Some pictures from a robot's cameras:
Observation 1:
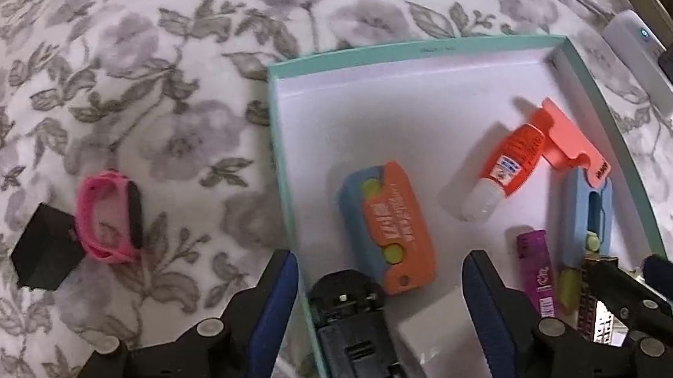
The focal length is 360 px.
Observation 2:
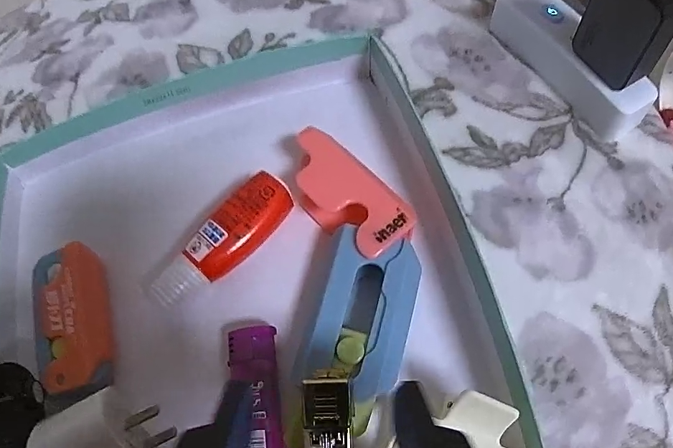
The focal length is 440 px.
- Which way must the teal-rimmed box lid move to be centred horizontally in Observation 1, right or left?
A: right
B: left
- B
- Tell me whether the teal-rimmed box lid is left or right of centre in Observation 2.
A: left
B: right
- A
